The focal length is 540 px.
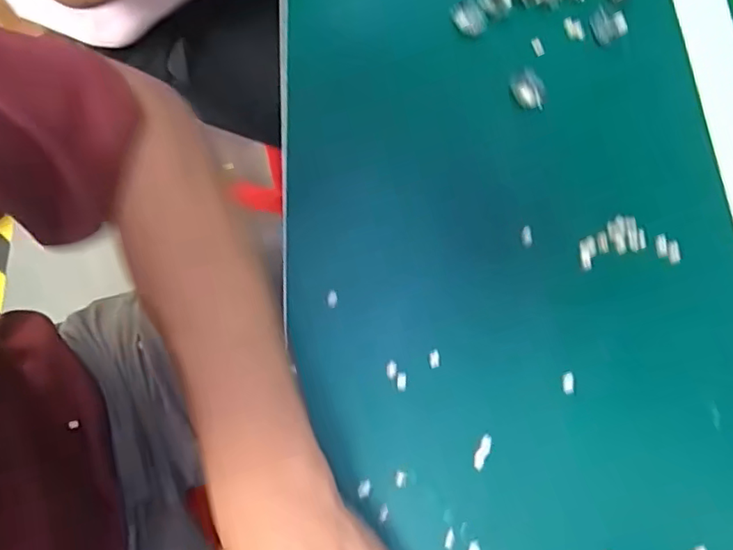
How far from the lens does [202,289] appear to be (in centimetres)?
28.8

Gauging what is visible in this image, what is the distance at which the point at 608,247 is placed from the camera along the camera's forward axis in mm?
354

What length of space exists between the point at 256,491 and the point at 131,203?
0.154 m

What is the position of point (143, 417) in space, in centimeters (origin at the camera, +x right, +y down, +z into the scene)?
(-19.6, 12.5, 47.7)

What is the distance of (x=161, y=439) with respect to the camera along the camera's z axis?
0.479m

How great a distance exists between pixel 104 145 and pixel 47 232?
0.067 m

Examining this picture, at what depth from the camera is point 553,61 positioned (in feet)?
1.303

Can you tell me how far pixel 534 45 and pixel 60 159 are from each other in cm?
32.6

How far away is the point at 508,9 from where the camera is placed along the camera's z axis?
40.2 cm

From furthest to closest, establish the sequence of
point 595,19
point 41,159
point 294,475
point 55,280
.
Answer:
point 55,280 > point 595,19 > point 294,475 > point 41,159

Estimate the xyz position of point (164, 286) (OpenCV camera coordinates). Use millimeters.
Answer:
(-104, 6, 280)

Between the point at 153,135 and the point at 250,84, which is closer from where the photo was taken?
the point at 153,135

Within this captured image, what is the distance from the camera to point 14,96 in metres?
0.224

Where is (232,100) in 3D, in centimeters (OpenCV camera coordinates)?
(-15.3, -20.0, 62.0)

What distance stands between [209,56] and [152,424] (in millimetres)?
375

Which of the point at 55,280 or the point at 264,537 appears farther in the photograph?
the point at 55,280

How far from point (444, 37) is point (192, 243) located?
0.246 meters

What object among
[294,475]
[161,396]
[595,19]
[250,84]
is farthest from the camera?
[250,84]

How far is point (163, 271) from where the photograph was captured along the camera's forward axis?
27.9 centimetres

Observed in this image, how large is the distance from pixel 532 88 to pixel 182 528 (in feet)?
1.486

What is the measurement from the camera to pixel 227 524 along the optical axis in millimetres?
255

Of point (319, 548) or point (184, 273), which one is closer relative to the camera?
point (319, 548)

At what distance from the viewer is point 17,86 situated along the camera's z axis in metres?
0.226
